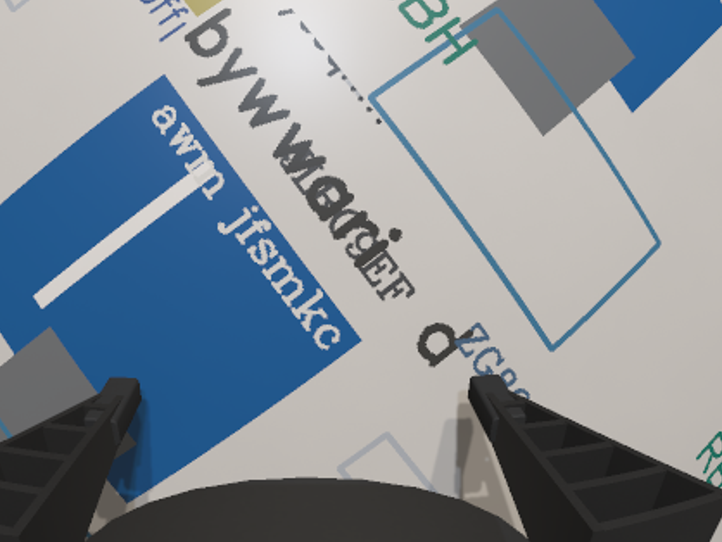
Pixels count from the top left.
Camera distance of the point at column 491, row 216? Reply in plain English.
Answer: The camera is 17.8cm from the point at column 491, row 216.
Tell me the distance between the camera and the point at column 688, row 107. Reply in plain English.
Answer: It's 18.9cm away.
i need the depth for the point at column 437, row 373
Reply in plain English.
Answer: 17.8cm or so.
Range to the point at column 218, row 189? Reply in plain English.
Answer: 16.6cm, roughly.
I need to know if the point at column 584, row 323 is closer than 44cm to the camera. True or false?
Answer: True.
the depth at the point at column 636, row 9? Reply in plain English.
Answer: I'd say 18.5cm.
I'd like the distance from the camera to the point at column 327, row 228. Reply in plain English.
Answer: Estimated at 17.1cm.
